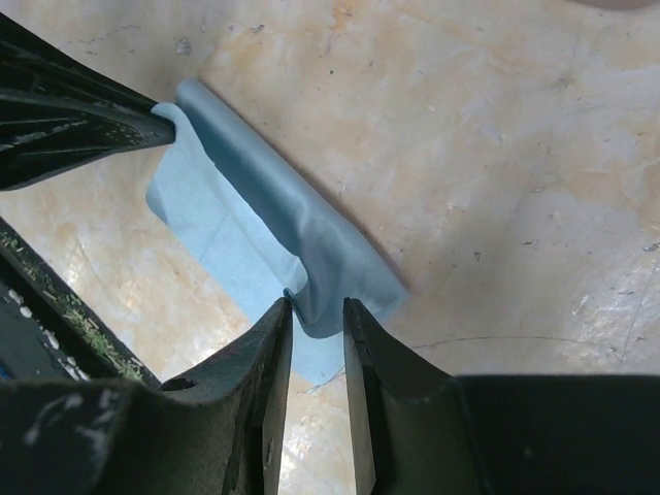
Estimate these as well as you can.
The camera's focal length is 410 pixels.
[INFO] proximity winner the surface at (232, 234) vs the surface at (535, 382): the surface at (535, 382)
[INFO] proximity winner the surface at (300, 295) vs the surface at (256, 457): the surface at (256, 457)
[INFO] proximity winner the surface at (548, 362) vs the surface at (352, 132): the surface at (548, 362)
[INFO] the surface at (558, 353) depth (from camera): 135 mm
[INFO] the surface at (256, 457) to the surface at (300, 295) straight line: 83 mm
